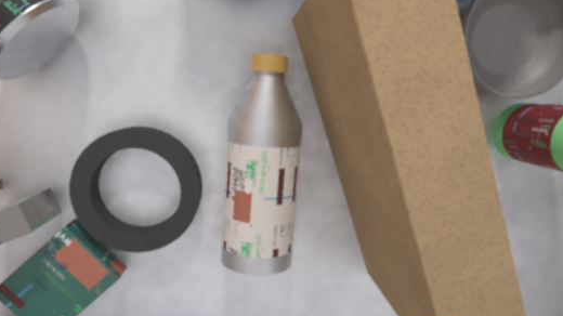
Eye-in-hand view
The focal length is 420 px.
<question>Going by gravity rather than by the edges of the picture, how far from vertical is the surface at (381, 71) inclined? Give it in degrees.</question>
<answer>90°</answer>
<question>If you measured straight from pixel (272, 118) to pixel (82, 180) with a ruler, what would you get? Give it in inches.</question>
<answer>7 inches</answer>
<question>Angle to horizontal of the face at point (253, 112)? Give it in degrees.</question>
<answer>37°</answer>
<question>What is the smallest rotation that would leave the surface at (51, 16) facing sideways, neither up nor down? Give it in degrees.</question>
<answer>0°</answer>
